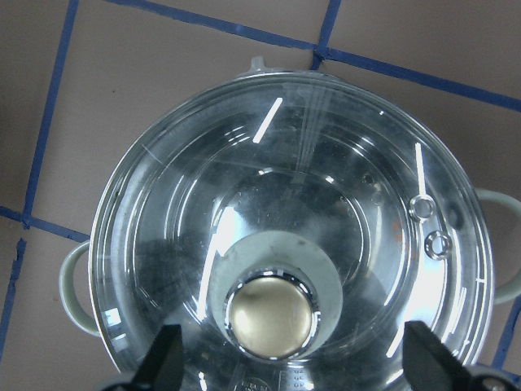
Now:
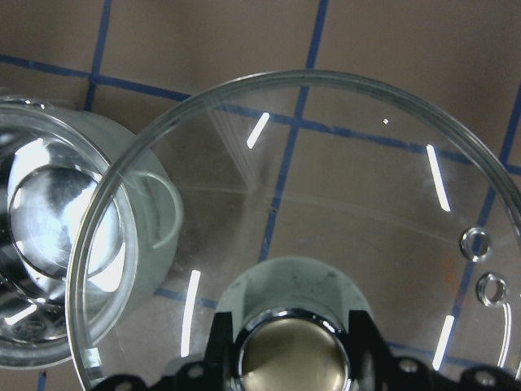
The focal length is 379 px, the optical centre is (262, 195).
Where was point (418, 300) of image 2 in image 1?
out of view
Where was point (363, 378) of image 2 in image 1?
on the gripper
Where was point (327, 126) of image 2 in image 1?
out of view
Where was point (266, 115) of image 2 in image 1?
out of view
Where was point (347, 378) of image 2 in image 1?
moved
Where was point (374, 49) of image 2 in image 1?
out of view
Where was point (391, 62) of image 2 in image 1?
out of view
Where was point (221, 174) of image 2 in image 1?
hidden
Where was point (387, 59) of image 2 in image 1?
out of view
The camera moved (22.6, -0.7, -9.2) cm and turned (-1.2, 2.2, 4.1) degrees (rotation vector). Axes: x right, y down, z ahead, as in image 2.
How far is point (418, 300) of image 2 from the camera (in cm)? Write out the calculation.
In image 1: out of view, so can't triangulate
Depth ≈ 45.0 cm
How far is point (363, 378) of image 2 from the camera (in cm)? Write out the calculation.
In image 1: it moves with the camera, so can't triangulate
Depth ≈ 13.4 cm
